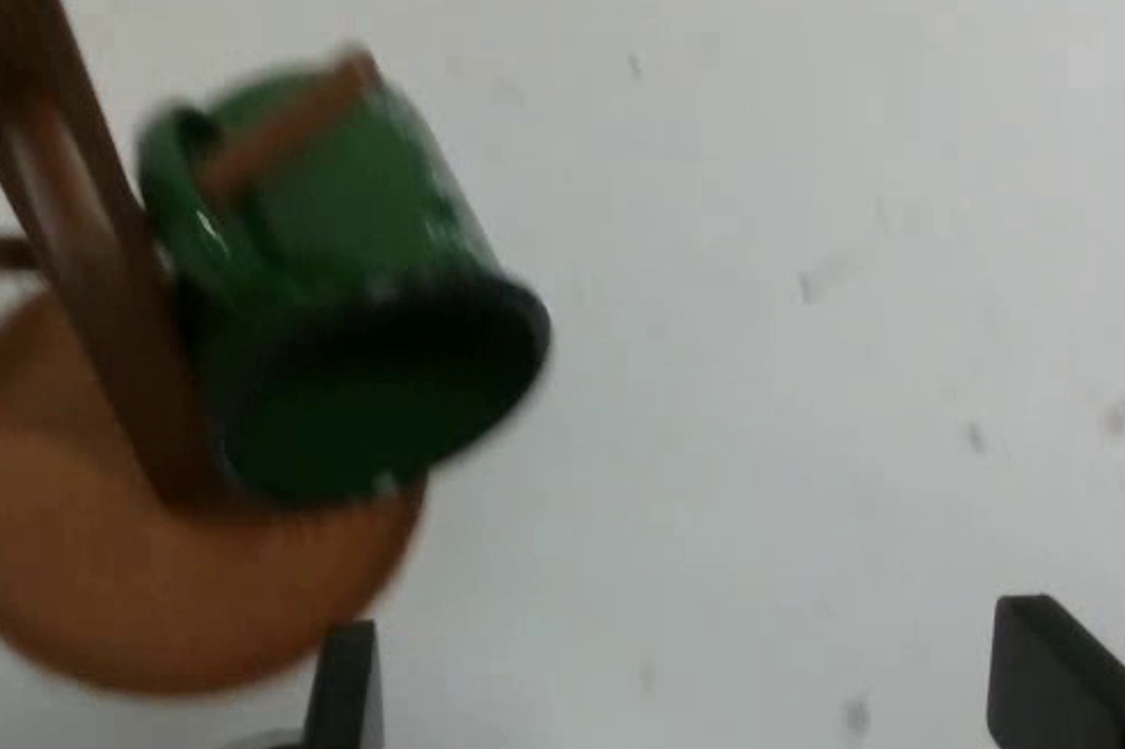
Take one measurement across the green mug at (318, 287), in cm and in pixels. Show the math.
True size ≈ 7.6 cm
Edge pixels: (183, 325), (483, 241)
Size in pixels = sqrt((483 - 183)^2 + (325 - 241)^2) = 312 px
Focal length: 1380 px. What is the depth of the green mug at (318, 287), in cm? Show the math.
Depth = focal length * true size / size in pixels = 1380 * 7.6 / 312 = 33.6 cm
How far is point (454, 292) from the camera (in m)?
0.319
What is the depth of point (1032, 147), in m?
0.494
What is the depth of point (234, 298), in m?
0.313
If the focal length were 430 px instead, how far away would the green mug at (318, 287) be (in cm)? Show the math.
Depth = focal length * true size / size in pixels = 430 * 7.6 / 312 = 10.5 cm
